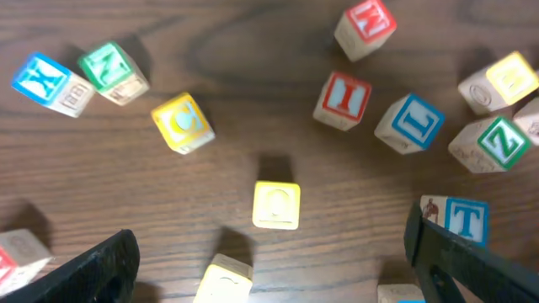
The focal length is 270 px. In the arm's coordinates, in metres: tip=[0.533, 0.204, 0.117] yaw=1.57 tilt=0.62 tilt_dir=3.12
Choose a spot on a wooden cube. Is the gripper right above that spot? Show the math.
Wooden cube: at (367, 24)
Spot straight below the gripper: (265, 228)
Gap right in the image ≈ 0.074 m
Gap up in the image ≈ 0.146 m
Image right, in the arm's axes = (cos(yaw), sin(yaw)) = (cos(1.57), sin(1.57)) = (0.001, 1.000)
Image up, in the arm's axes = (-sin(yaw), cos(yaw)) = (-1.000, 0.001)
Move = gap right * image right + gap up * image up = 0.074 * (0.001, 1.000) + 0.146 * (-1.000, 0.001) = (-0.146, 0.074) m
New position = tip + move = (0.533, 0.204) + (-0.146, 0.074) = (0.387, 0.278) m
Length of the move = sqrt((-0.146)^2 + 0.074^2) = 0.164 m
Lined up (within 0.02 m)? 0.164 >= 0.02, so no
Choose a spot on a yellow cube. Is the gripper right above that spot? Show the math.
Yellow cube: at (275, 207)
Spot straight below the gripper: (265, 228)
Gap right in the image ≈ 0.007 m
Gap up in the image ≈ 0.014 m
Image right, in the arm's axes = (cos(yaw), sin(yaw)) = (cos(1.57), sin(1.57)) = (0.001, 1.000)
Image up, in the arm's axes = (-sin(yaw), cos(yaw)) = (-1.000, 0.001)
Move = gap right * image right + gap up * image up = 0.007 * (0.001, 1.000) + 0.014 * (-1.000, 0.001) = (-0.014, 0.007) m
New position = tip + move = (0.533, 0.204) + (-0.014, 0.007) = (0.519, 0.211) m
Length of the move = sqrt((-0.014)^2 + 0.007^2) = 0.016 m
Lined up (within 0.02 m)? 0.016 < 0.02, so yes
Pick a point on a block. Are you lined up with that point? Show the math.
Block: at (410, 123)
Spot straight below the gripper: (265, 228)
Gap right in the image ≈ 0.101 m
Gap up in the image ≈ 0.072 m
Image right, in the arm's axes = (cos(yaw), sin(yaw)) = (cos(1.57), sin(1.57)) = (0.001, 1.000)
Image up, in the arm's axes = (-sin(yaw), cos(yaw)) = (-1.000, 0.001)
Move = gap right * image right + gap up * image up = 0.101 * (0.001, 1.000) + 0.072 * (-1.000, 0.001) = (-0.072, 0.101) m
New position = tip + move = (0.533, 0.204) + (-0.072, 0.101) = (0.461, 0.305) m
Length of the move = sqrt((-0.072)^2 + 0.101^2) = 0.124 m
Lined up (within 0.02 m)? 0.124 >= 0.02, so no
